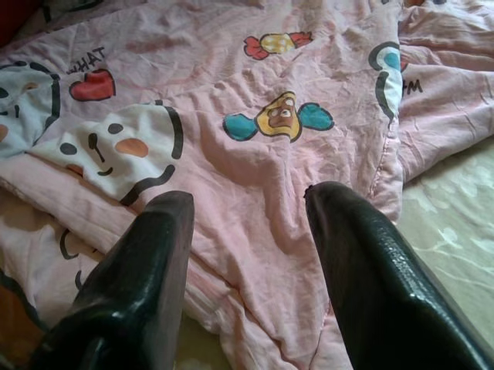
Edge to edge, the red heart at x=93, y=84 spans 64 millimeters.
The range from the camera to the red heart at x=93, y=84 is 459 millimeters.
